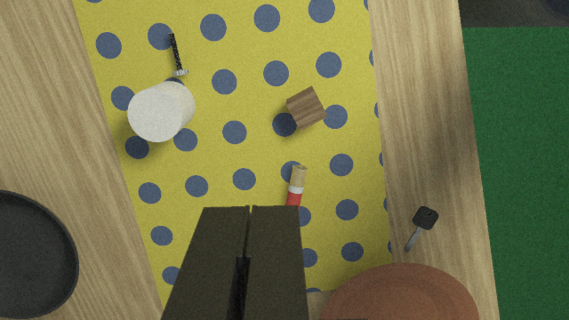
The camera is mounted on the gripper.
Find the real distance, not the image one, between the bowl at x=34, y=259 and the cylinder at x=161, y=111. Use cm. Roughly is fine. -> 24 cm
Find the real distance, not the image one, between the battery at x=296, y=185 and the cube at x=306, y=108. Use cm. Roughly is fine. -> 8 cm
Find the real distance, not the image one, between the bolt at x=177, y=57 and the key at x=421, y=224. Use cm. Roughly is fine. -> 29 cm
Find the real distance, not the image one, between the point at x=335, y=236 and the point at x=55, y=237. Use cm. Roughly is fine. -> 29 cm
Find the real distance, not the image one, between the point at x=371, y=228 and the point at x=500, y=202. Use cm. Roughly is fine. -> 120 cm
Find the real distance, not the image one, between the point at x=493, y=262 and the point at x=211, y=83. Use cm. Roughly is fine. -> 146 cm
